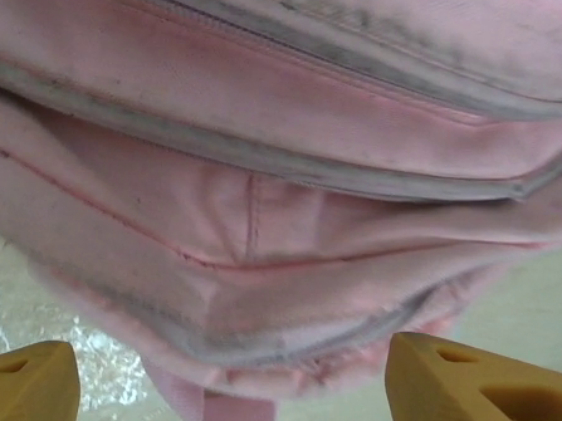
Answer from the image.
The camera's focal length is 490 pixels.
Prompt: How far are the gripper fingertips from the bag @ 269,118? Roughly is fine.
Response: Close to 6 cm.

